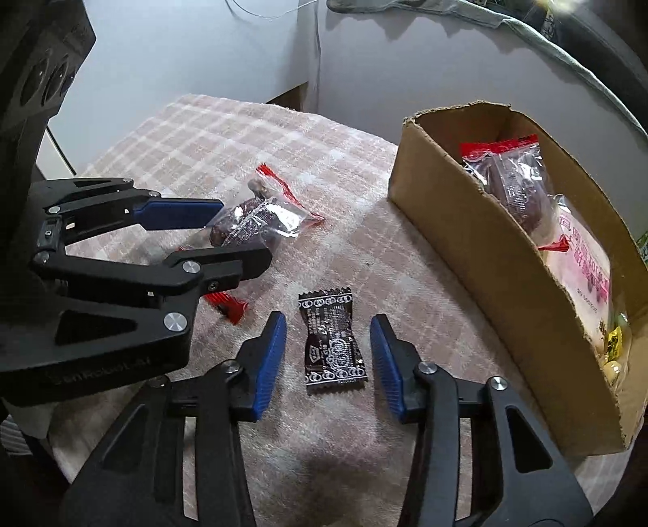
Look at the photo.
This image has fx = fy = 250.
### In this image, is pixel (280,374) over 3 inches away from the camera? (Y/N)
Y

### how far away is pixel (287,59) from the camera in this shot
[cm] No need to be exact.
47 centimetres

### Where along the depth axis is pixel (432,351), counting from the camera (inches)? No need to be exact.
5 inches

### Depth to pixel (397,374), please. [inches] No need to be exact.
3 inches

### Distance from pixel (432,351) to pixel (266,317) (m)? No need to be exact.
0.09 metres

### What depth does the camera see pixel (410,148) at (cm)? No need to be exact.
12 centimetres

